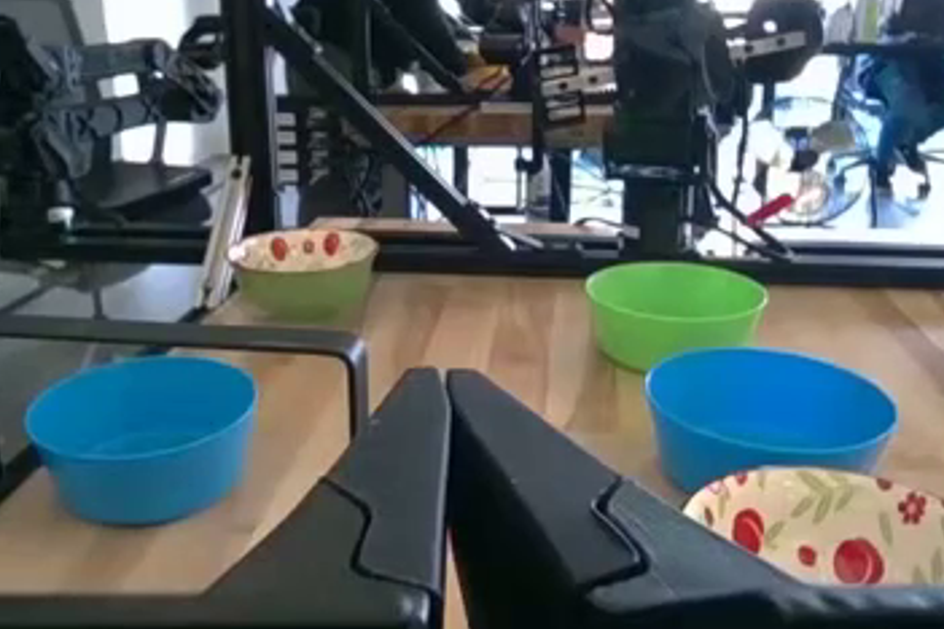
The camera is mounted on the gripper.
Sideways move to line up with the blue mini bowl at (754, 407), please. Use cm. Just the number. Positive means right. +19.9
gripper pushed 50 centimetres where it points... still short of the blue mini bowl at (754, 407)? nope
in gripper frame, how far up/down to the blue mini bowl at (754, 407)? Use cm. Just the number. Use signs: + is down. +18.9
